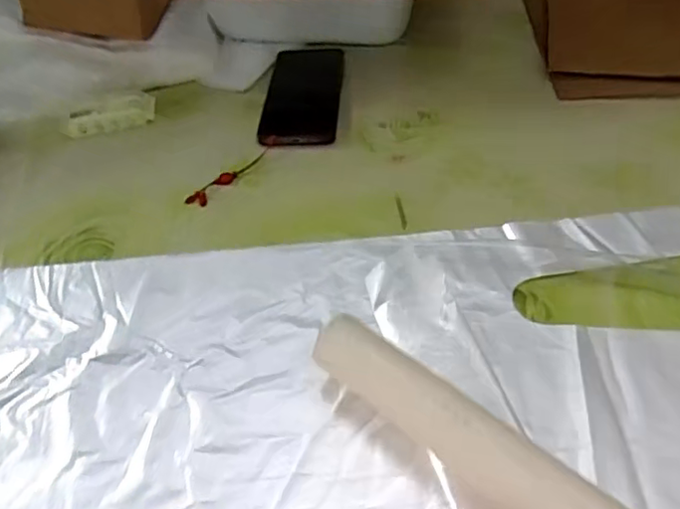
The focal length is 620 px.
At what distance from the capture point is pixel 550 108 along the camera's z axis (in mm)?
600

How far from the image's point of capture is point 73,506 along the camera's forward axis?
38.5 cm

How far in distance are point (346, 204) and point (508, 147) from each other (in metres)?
0.16

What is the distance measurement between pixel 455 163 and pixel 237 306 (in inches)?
9.44

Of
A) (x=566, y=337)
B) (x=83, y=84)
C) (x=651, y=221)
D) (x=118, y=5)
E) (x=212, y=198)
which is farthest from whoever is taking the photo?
(x=118, y=5)

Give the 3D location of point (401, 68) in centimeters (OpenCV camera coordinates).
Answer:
(6.9, -20.8, 68.7)

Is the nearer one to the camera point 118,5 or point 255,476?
point 255,476

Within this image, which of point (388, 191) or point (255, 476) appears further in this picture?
point (388, 191)

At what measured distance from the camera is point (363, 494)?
37.5 cm

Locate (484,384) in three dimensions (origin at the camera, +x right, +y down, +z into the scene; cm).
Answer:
(9.2, 8.2, 39.1)

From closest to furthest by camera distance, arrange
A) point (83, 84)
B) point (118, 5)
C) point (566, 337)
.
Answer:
point (566, 337) → point (83, 84) → point (118, 5)

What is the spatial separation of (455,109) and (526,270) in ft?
0.73

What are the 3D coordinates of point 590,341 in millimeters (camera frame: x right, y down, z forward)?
(172, 60, 421)

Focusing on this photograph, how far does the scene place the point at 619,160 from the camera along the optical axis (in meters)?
0.54

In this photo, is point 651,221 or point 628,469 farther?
point 651,221

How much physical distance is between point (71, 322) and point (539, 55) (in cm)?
53.4

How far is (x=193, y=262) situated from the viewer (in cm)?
51.0

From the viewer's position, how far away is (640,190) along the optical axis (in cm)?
52.0

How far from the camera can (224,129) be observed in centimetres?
61.9

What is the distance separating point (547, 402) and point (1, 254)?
0.46 m

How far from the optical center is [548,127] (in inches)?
22.85

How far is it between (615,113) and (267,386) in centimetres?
41.5

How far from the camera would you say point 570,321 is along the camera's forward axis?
1.437 feet
